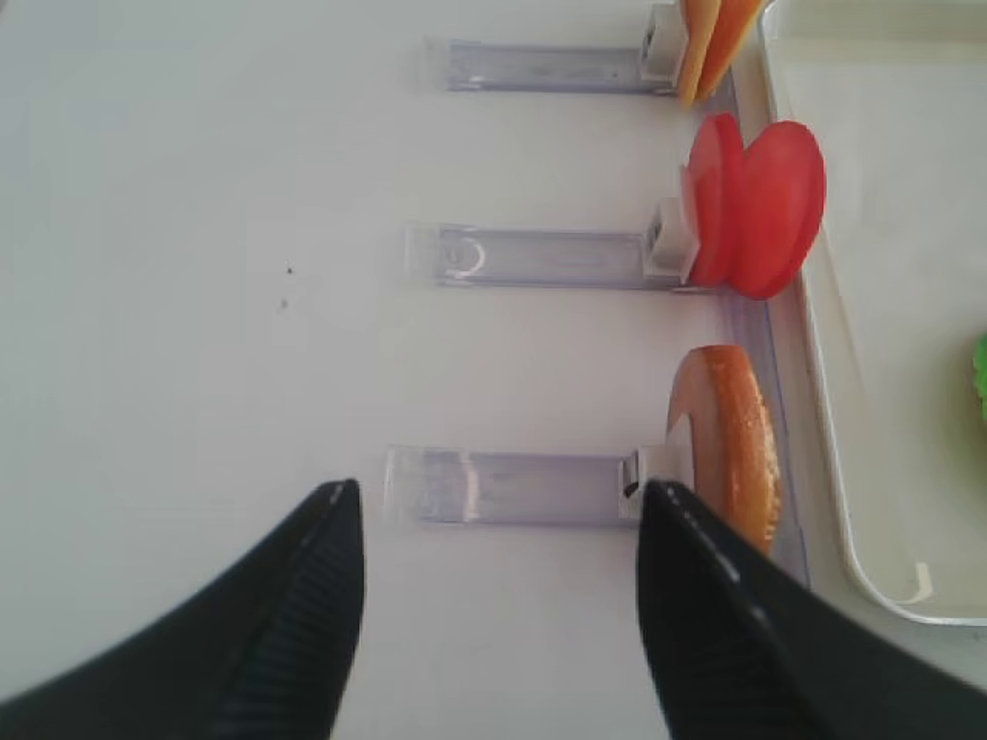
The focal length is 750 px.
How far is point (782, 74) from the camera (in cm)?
46.2
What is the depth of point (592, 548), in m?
0.335
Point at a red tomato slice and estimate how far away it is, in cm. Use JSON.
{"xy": [714, 168], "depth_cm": 33.7}
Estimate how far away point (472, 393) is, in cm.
36.7
